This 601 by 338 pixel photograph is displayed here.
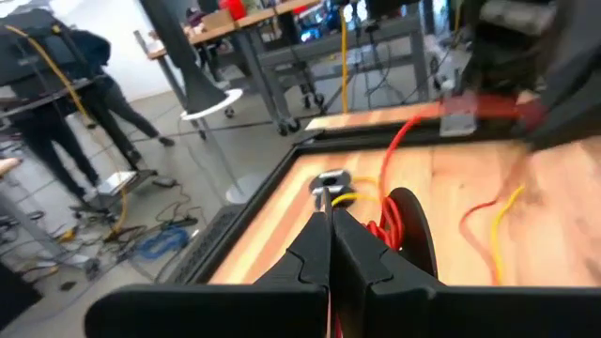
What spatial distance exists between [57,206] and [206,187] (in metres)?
1.67

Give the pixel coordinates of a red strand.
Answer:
(339, 331)

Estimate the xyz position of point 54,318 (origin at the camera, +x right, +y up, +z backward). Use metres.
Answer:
(-1.329, -0.787, -1.613)

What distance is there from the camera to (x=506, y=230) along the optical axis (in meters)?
0.34

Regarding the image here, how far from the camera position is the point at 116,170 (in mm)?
2767

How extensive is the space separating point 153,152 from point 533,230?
3.73 metres

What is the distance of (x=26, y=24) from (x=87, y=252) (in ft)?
4.94

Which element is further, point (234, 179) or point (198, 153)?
point (198, 153)

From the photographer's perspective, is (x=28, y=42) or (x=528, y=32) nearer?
(x=528, y=32)

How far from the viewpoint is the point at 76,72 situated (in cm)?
211.2

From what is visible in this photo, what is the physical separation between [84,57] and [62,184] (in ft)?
3.20

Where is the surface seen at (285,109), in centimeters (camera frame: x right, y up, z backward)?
(-15.5, 54.1, -263.1)

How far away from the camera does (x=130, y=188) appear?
2512mm

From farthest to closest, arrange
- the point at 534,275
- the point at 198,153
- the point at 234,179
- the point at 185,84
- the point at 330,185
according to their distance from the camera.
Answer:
1. the point at 198,153
2. the point at 234,179
3. the point at 185,84
4. the point at 330,185
5. the point at 534,275

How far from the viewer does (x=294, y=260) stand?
67mm

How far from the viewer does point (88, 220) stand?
2523 millimetres

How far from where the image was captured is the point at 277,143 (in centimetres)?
261.2

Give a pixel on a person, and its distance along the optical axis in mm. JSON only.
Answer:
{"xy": [56, 112], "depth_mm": 2132}

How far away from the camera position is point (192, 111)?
5.762 feet

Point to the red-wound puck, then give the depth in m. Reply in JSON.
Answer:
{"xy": [405, 225], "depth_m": 0.106}
